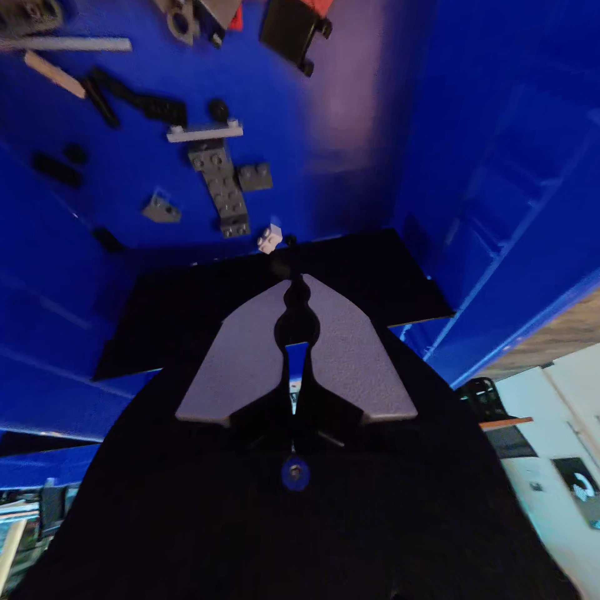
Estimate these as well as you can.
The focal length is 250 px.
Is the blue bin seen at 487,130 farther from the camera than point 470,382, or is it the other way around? Point 470,382.
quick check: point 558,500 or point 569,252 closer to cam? Point 569,252.
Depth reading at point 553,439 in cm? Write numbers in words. Three hundred fifty-eight centimetres.
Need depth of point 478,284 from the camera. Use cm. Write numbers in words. Eleven centimetres.
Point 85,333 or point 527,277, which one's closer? Point 527,277.
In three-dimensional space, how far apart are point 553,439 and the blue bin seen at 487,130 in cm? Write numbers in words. Five hundred thirty-eight centimetres.
